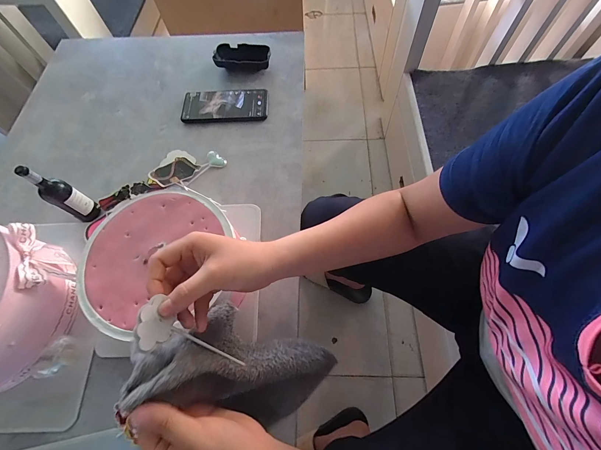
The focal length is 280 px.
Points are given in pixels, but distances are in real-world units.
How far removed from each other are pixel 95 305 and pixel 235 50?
52.3 centimetres

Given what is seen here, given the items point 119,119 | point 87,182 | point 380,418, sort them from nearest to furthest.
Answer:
point 87,182
point 119,119
point 380,418

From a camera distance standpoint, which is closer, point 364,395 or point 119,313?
point 119,313

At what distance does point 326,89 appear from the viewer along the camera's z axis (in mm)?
1191

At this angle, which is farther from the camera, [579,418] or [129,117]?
[129,117]

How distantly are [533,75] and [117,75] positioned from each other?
1068 mm

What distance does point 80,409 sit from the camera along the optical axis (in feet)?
1.113

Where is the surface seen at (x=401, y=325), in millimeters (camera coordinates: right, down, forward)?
(285, 286, 800)

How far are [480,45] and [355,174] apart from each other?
0.755 meters

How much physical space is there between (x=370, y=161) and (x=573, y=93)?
0.919m

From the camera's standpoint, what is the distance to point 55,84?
1.823 ft

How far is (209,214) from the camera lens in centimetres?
34.1

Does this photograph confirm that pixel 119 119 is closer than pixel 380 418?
Yes

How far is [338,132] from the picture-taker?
112.4cm

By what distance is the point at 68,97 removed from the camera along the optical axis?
0.542 meters

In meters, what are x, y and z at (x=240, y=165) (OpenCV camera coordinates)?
(-0.102, -0.101, 0.479)

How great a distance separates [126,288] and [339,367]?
2.079 feet

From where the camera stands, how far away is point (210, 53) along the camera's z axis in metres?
0.574

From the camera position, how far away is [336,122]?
3.714ft

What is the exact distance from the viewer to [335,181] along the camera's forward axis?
3.357 ft

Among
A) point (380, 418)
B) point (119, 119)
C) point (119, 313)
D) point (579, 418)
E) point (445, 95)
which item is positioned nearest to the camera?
point (579, 418)

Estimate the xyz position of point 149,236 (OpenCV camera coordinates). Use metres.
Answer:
(-0.179, 0.013, 0.335)
